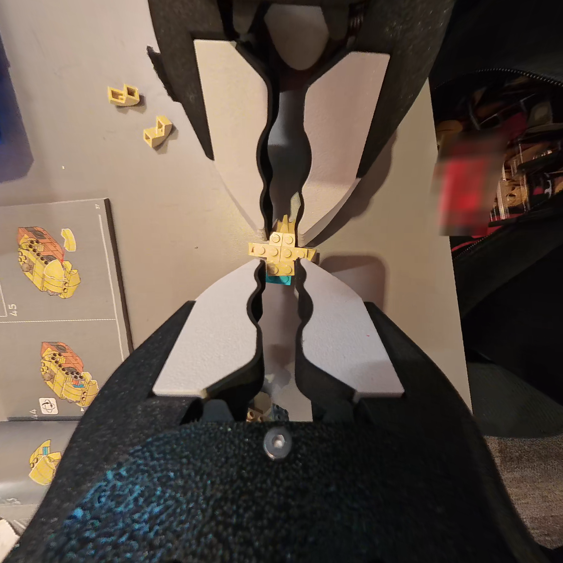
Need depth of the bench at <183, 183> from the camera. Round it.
17 cm from the camera.

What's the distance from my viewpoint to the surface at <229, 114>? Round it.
It's 9 cm away.

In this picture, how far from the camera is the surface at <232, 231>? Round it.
Depth: 18 cm.

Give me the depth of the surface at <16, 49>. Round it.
Roughly 17 cm from the viewpoint.

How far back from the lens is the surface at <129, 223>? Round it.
Around 18 cm.

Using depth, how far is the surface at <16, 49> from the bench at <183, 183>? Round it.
roughly 15 cm

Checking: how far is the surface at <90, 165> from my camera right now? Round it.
Depth: 18 cm.

